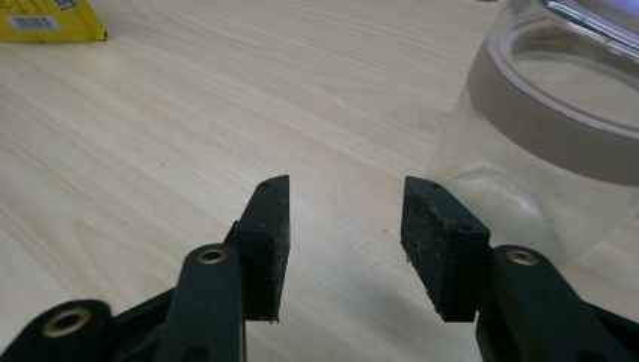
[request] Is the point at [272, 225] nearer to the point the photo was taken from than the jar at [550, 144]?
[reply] Yes
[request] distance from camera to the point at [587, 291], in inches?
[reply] Approximately 6.2 inches.
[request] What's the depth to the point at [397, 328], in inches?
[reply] 5.6 inches, roughly.
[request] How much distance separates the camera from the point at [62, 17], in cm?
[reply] It's about 25.7 centimeters away.
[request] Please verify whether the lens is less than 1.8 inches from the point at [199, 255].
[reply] No
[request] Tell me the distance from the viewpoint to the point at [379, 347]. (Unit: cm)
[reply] Close to 13.7 centimeters.
